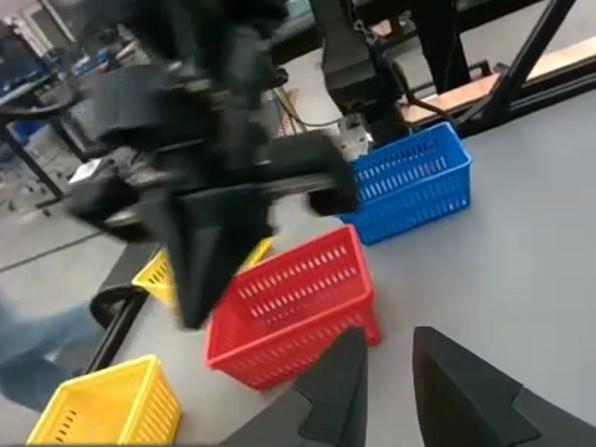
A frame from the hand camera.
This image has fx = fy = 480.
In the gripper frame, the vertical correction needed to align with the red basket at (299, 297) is 156 millimeters down.
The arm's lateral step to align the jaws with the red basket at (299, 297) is 63 millimeters left.
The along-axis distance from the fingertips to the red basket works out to 376 millimeters.
